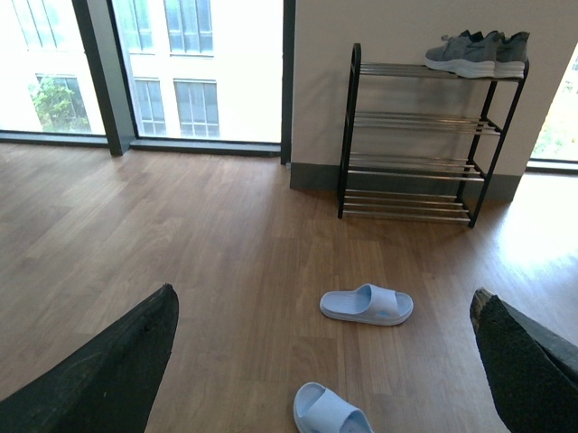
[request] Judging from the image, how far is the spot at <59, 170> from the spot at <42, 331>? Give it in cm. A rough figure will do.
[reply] 95
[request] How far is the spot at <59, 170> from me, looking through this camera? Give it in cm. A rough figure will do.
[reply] 146
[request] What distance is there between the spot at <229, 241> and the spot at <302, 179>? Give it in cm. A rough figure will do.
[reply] 43
